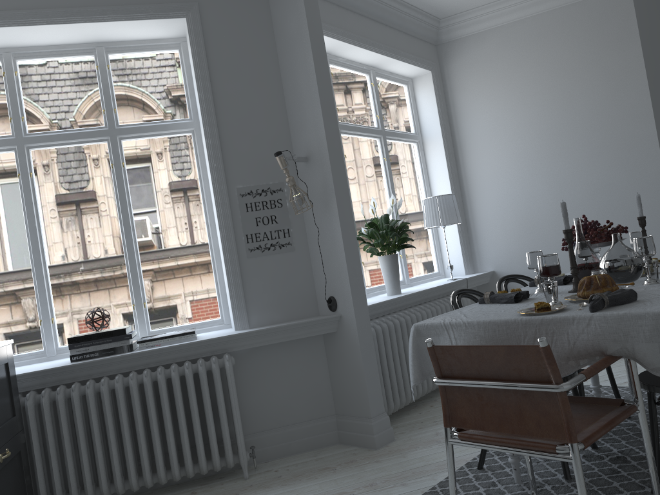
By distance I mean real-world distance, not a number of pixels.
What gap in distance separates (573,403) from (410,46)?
4010 mm

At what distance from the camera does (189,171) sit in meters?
3.95

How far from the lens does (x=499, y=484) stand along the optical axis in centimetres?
270

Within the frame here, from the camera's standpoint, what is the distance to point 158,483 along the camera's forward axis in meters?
3.42

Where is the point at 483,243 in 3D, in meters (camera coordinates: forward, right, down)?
(5.65, 1.52, -0.04)

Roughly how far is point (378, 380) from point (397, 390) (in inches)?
17.1

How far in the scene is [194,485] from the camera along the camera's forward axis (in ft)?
11.1

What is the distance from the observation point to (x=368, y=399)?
350cm

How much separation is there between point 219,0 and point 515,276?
2.62 m

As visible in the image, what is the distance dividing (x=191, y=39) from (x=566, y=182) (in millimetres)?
3584

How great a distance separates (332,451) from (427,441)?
0.59m

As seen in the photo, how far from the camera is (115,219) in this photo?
3.82 meters

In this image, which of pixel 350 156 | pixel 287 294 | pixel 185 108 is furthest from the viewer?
pixel 350 156

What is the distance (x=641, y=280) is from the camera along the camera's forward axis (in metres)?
2.76

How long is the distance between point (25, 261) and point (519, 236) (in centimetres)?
421

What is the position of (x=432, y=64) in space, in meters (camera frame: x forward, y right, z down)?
(5.62, 1.00, -1.80)

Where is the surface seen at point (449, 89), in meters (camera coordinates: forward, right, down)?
(5.73, 1.20, -1.58)

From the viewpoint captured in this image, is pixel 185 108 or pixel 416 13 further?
pixel 416 13

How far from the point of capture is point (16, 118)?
3682 mm

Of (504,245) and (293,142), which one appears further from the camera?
(504,245)

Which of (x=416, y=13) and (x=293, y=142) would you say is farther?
(x=416, y=13)

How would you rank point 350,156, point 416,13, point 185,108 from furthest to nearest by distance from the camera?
point 416,13, point 350,156, point 185,108

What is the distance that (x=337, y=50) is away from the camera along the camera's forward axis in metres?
4.67
